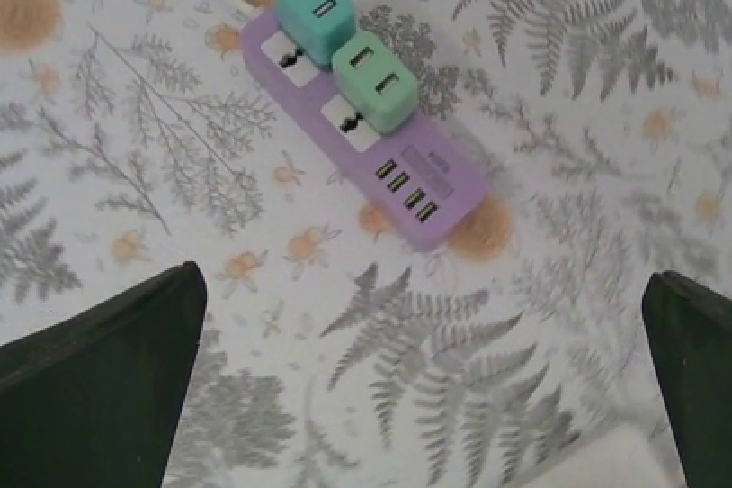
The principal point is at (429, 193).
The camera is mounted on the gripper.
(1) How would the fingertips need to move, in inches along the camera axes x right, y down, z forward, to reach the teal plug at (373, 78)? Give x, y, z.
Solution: [-1.0, -2.9, 7.5]
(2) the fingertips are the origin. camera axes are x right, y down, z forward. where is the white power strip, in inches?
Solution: [3.6, 4.7, 7.8]
